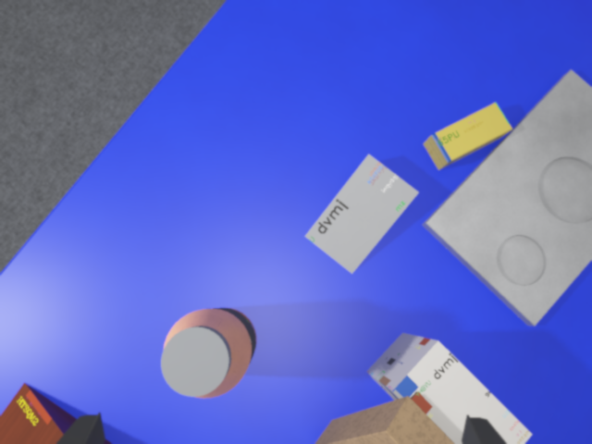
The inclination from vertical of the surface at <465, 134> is 90 deg.
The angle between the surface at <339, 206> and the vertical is 69 deg.
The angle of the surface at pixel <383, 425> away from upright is 1 deg.
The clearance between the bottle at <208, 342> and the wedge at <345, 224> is 0.070m.
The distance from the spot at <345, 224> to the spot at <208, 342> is 0.155m.
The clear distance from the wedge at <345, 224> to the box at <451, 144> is 0.033m.
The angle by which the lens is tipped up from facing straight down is 10 deg.
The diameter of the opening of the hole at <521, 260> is 0.036m.
